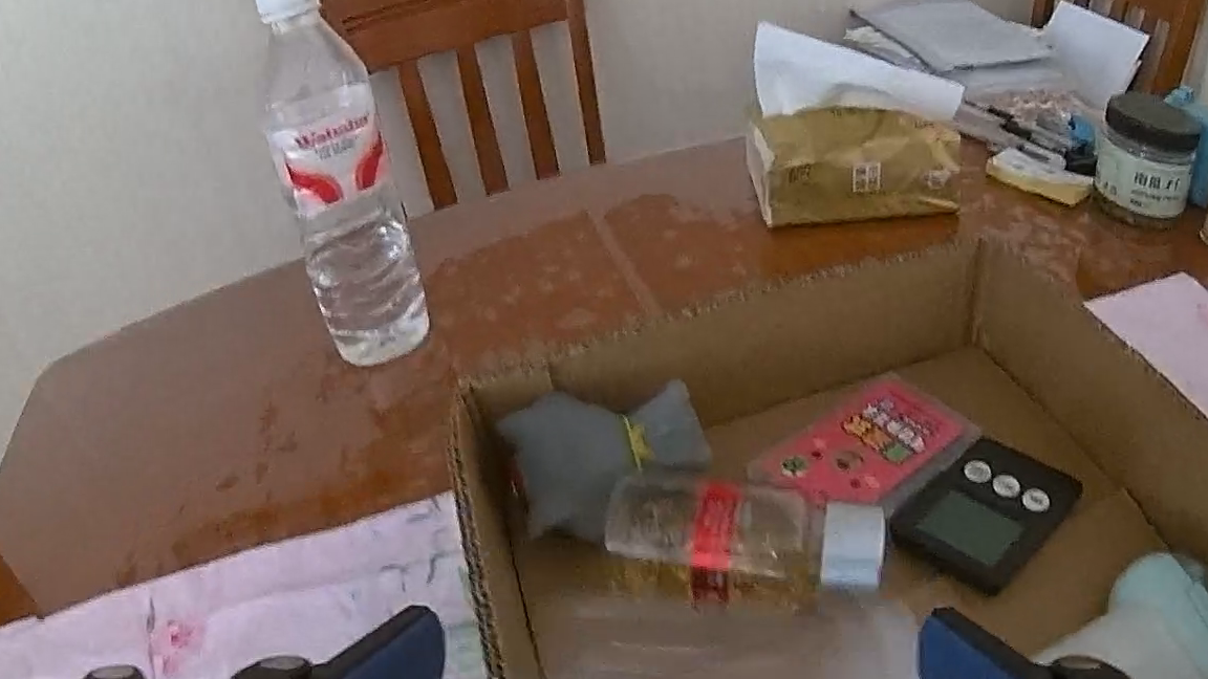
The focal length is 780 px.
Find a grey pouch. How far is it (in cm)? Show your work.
Position in the image: (598, 452)
Edges: (520, 485), (702, 428)
Size in pixels = sqrt((702 - 520)^2 + (485 - 428)^2) = 191 px
Real size: about 7.0 cm
Distance = focal length * real size / size in pixels = 780 * 7.0 / 191 = 28.6 cm
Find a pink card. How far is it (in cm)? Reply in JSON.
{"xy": [860, 441], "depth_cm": 31.3}
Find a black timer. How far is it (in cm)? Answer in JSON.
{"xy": [986, 515], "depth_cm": 27.8}
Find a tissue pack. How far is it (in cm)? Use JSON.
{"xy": [849, 169], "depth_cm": 45.6}
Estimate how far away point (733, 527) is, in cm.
24.7
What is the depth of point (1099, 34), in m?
1.065
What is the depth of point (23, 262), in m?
0.932
